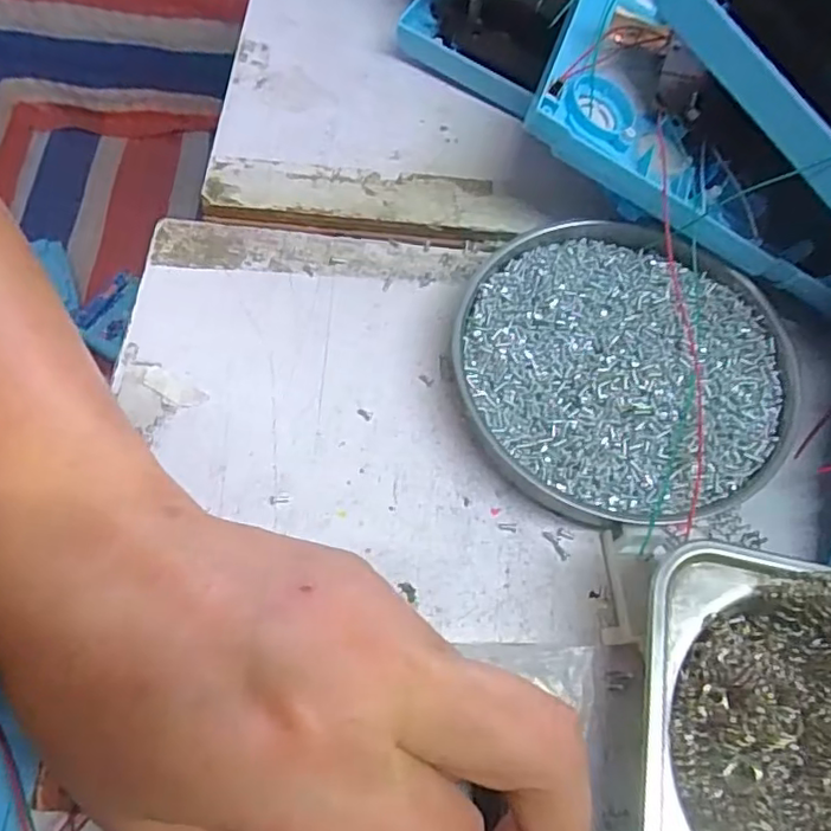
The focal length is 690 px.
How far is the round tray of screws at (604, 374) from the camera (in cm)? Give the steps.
Opposite edges: (453, 374), (797, 374)
Real span ≈ 14.2 cm
Apparent span = 797 − 453 = 344 px
Depth = focal length × real span / apparent span = 690 × 14.2 / 344 = 28.5 cm
